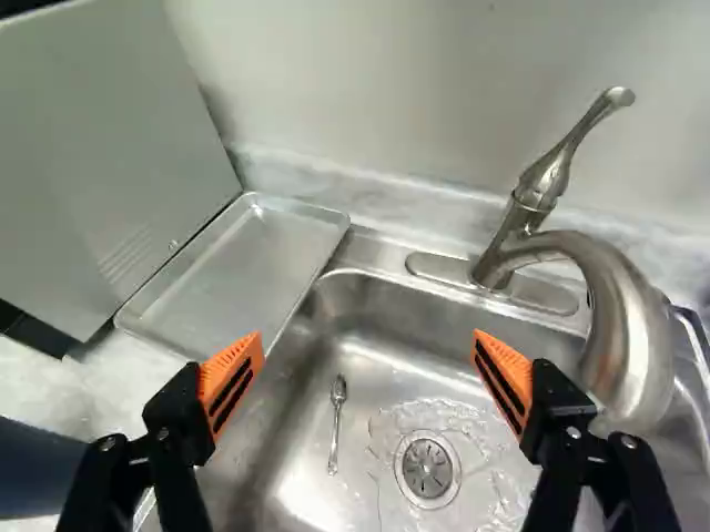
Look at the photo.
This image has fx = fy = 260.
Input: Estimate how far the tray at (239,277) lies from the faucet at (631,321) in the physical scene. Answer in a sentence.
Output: As the crow flies, the faucet at (631,321) to the tray at (239,277) is 45.1 cm.
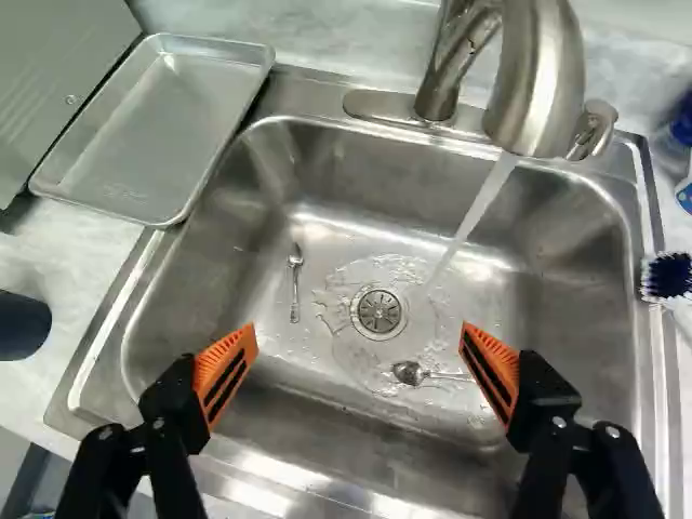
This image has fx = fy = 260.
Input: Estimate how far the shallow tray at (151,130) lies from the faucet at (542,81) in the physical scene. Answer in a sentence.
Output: As the crow flies, the faucet at (542,81) to the shallow tray at (151,130) is 46.6 cm.
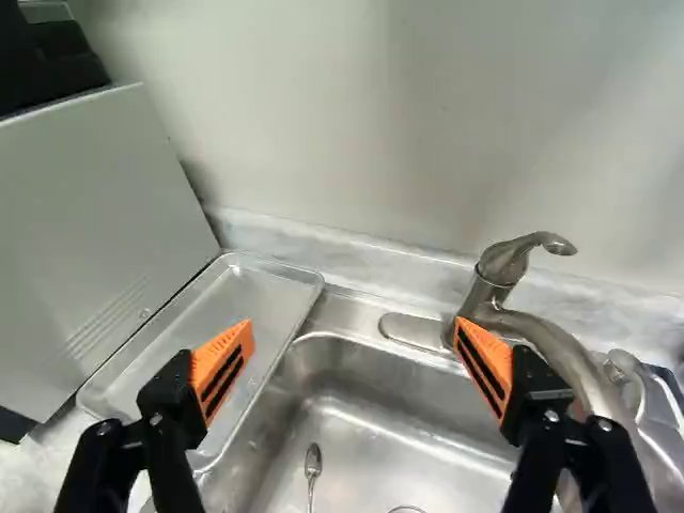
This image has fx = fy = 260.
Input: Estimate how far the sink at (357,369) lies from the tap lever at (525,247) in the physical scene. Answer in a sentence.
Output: As the crow flies, the tap lever at (525,247) to the sink at (357,369) is 31.8 cm.
